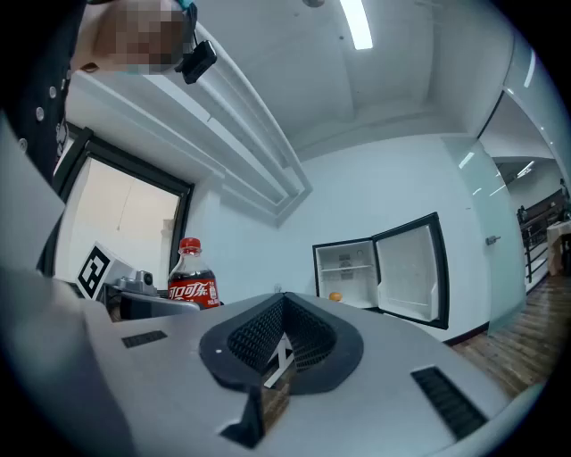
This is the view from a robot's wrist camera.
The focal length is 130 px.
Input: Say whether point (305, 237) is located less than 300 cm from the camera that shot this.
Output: Yes
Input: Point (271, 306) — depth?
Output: Approximately 8.9 cm
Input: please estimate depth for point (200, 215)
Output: Approximately 80.4 cm
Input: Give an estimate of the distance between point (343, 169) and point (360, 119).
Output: Approximately 107.3 cm
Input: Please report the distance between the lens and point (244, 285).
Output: Approximately 107.6 cm
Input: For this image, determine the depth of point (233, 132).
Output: Approximately 85.6 cm
